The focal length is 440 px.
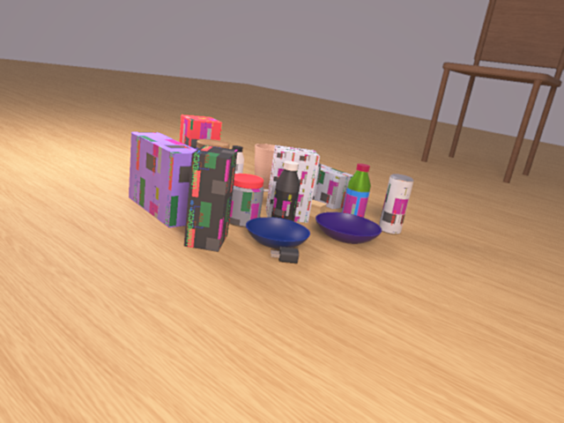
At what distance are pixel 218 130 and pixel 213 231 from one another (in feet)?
1.05

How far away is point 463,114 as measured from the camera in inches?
92.73

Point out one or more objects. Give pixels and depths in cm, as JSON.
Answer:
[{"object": "bowl", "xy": [347, 226], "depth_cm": 100.5}, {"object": "can", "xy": [396, 204], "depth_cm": 100.2}, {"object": "box", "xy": [210, 197], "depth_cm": 76.2}]

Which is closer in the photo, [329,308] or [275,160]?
[329,308]

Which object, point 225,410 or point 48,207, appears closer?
point 225,410

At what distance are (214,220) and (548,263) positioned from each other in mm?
763

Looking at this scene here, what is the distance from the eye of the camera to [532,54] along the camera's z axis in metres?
2.12

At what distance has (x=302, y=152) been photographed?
38.44 inches

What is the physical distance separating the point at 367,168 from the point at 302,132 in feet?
5.00

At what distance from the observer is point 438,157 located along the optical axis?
236.1cm

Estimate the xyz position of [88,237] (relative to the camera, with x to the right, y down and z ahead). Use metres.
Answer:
(-0.336, 0.045, 0.770)

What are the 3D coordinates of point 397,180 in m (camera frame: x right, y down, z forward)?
(0.258, -0.070, 0.989)

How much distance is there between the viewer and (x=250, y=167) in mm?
1465

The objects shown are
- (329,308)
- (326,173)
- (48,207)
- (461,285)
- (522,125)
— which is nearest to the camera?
(329,308)

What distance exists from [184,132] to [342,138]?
1.60 metres

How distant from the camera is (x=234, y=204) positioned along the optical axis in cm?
91.0

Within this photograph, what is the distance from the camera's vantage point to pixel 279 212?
0.94 m

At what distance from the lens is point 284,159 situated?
3.167ft
